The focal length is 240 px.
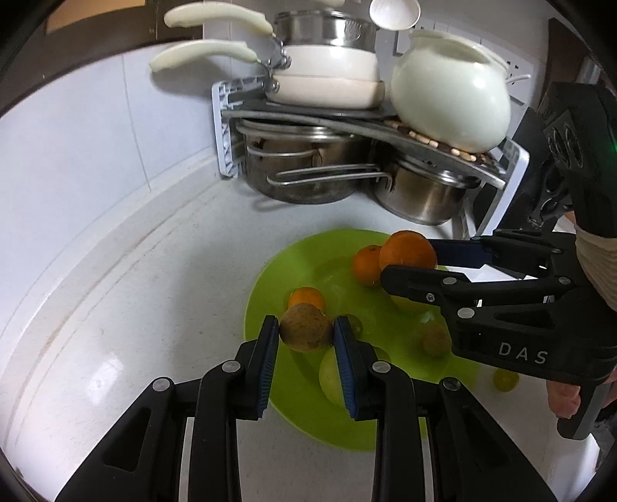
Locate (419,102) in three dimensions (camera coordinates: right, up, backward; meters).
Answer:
(0.114, 0.161, -0.180)

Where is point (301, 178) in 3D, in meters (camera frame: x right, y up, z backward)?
(-0.006, 0.093, -0.252)

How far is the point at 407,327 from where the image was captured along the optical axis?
0.202m

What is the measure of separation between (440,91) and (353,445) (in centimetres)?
30.4

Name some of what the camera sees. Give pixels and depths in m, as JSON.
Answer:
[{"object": "brown fruit", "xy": [305, 326], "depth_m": 0.115}, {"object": "green plate", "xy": [269, 293], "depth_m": 0.206}, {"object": "orange", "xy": [406, 250], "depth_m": 0.136}]

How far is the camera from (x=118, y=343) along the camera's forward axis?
170 millimetres

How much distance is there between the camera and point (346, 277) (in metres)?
0.238

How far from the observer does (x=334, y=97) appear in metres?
0.231

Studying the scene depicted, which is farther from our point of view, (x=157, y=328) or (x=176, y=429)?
(x=157, y=328)

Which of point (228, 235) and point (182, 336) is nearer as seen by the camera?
point (182, 336)

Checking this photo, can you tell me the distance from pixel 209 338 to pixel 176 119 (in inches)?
11.17

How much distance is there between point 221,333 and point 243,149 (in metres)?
0.287

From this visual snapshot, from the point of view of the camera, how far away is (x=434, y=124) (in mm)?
189

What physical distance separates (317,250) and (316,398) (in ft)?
0.478

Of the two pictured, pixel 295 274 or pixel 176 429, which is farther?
pixel 295 274

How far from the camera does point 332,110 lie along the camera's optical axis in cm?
24.0

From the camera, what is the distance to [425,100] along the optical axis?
174 mm

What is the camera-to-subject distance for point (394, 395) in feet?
0.197
